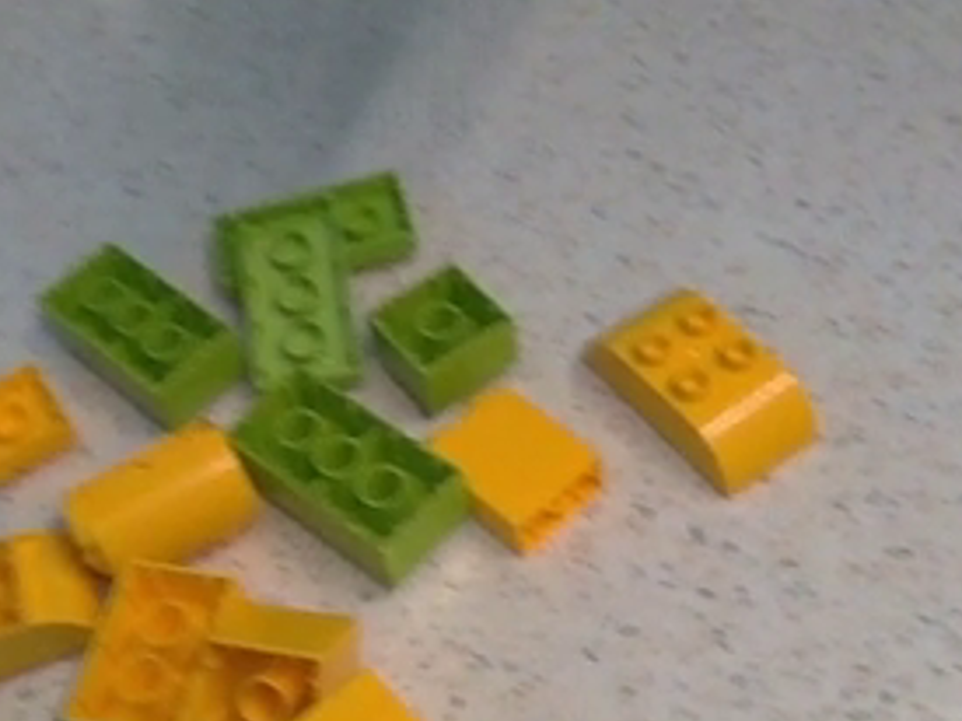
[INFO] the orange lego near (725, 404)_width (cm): 3.5
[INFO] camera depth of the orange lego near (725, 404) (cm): 36.0
